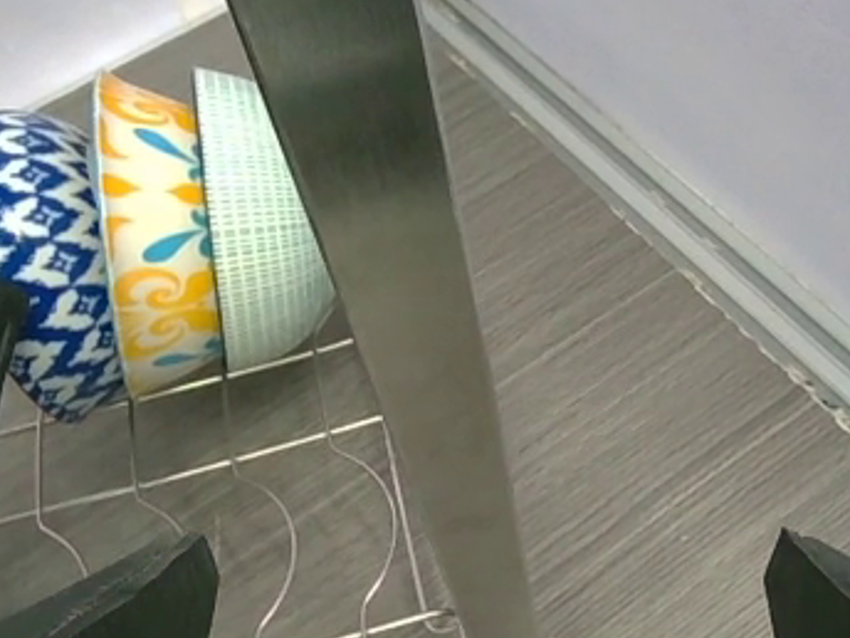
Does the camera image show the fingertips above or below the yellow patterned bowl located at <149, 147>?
below
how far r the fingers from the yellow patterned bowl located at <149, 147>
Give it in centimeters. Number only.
23.7
